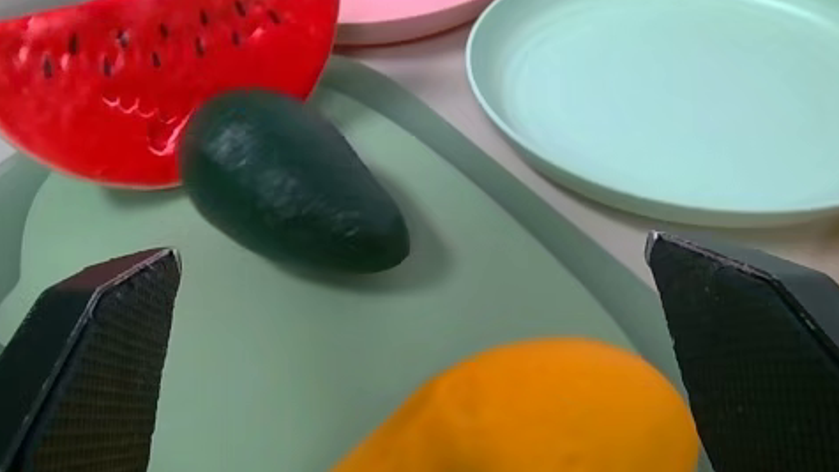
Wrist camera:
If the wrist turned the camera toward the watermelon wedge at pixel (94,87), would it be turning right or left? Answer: left
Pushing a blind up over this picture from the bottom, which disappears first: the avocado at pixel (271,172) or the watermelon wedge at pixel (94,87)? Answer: the avocado
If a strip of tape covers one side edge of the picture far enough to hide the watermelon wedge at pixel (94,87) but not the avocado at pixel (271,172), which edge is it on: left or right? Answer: left
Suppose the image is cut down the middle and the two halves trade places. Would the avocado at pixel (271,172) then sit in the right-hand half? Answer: yes
